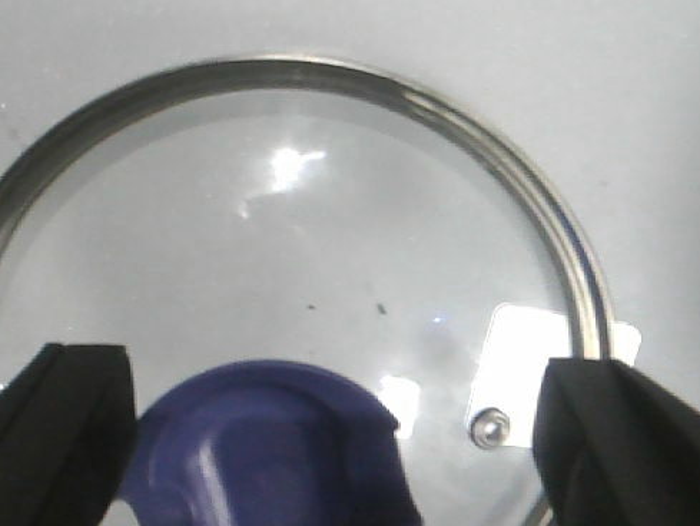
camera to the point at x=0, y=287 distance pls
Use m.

0.18 metres

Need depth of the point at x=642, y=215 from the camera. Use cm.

19 centimetres

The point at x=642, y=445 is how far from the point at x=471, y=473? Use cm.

12 centimetres

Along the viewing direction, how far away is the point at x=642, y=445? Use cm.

9 centimetres

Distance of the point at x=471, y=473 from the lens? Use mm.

203 millimetres

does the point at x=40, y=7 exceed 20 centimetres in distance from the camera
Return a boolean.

False

